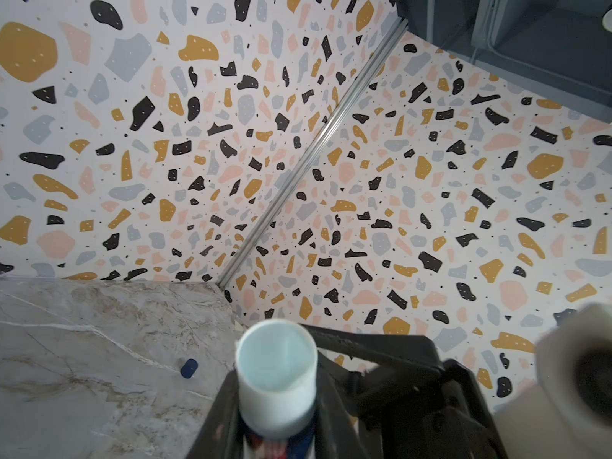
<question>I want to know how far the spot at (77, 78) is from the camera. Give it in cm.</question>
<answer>34.7</answer>
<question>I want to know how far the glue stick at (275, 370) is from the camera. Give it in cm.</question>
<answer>6.8</answer>
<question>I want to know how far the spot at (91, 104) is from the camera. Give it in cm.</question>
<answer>37.3</answer>
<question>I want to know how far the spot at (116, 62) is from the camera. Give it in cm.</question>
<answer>37.0</answer>
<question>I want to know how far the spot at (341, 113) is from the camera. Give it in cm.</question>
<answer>81.5</answer>
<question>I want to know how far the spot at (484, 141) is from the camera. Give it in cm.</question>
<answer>71.1</answer>
